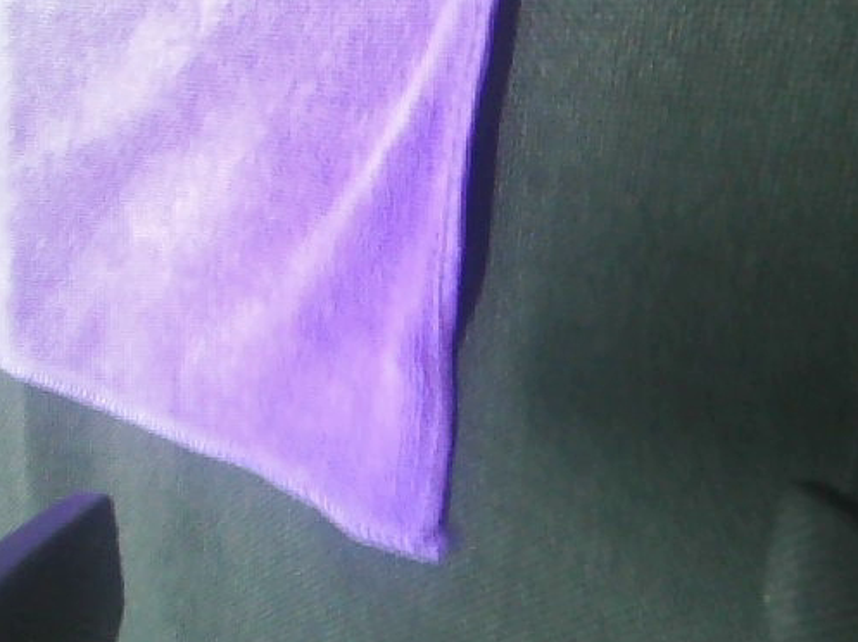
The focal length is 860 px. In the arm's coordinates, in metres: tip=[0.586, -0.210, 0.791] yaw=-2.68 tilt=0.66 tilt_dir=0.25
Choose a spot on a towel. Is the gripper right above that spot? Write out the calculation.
Towel: pixel (199, 202)
Going straight down, the gripper lands at: (609, 439)
Error right in the image ≈ -0.119 m
Error up in the image ≈ 0.037 m
Image right, in the arm's axes = (cos(yaw), sin(yaw)) = (cos(-2.68), sin(-2.68)) = (-0.895, -0.445)
Image up, in the arm's axes = (-sin(yaw), cos(yaw)) = (0.445, -0.895)
Move = error right × image right + error up × image up = -0.119 × (-0.895, -0.445) + 0.037 × (0.445, -0.895) = (0.123, 0.020) m
Goal = tip + move = (0.586, -0.210) + (0.123, 0.020) = (0.709, -0.190) m
Distance to move = √(0.123² + 0.020²) = 0.125 m
Lined up (within 0.02 m)? 0.125 ≥ 0.02, so no
